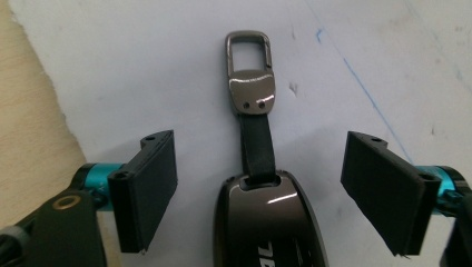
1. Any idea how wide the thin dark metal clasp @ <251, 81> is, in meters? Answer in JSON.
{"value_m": 0.020}
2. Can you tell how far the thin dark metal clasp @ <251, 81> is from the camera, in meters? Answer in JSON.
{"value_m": 0.107}
